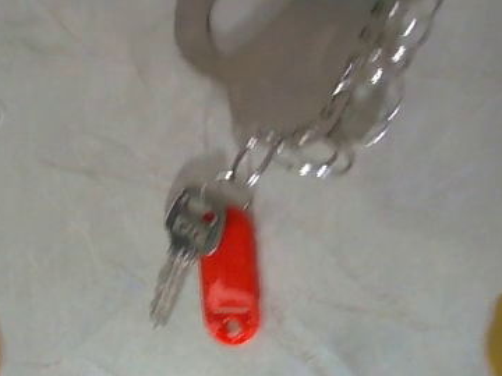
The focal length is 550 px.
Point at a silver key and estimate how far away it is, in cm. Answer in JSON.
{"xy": [197, 217], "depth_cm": 20.4}
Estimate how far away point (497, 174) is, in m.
0.18
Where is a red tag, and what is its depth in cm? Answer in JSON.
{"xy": [230, 282], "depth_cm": 19.4}
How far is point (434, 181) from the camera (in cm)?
18.2
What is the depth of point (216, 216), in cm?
20.1
